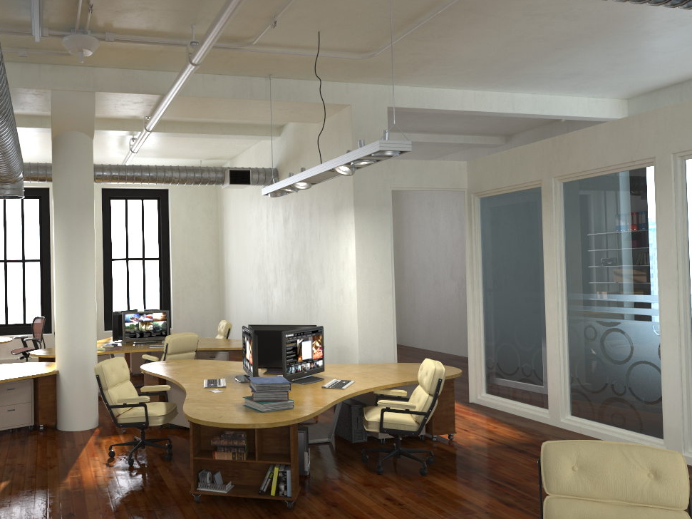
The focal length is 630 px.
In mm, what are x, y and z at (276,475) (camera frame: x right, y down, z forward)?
(-553, 1732, 5045)

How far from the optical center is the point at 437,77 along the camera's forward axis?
884cm

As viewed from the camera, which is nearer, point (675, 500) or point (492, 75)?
point (675, 500)

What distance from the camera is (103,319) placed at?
1361 cm

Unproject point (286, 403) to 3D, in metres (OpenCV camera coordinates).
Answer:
(-0.49, 1.21, 5.32)

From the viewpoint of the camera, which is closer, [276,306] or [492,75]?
[492,75]

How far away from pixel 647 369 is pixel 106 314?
10729 millimetres

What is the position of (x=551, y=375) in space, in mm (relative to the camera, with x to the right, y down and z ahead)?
(2388, 1381, 8196)

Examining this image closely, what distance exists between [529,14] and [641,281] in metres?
2.94

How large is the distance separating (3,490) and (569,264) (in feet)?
21.5

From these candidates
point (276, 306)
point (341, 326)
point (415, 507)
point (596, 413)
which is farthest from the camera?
point (276, 306)

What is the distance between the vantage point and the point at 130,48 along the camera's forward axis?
6.73 metres

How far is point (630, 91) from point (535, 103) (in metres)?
1.40

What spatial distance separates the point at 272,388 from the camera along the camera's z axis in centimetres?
529

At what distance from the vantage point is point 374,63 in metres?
8.01

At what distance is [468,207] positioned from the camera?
31.2 ft

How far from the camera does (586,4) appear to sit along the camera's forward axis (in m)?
6.81

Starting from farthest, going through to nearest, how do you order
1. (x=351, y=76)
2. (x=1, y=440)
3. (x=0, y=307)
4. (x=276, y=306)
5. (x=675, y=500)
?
(x=0, y=307)
(x=276, y=306)
(x=351, y=76)
(x=1, y=440)
(x=675, y=500)

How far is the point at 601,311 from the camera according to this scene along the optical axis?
7.67 metres

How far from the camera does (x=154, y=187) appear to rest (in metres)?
14.2

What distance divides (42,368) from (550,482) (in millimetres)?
6287

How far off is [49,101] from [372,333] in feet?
17.1

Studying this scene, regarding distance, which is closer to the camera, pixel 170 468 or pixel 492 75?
pixel 170 468
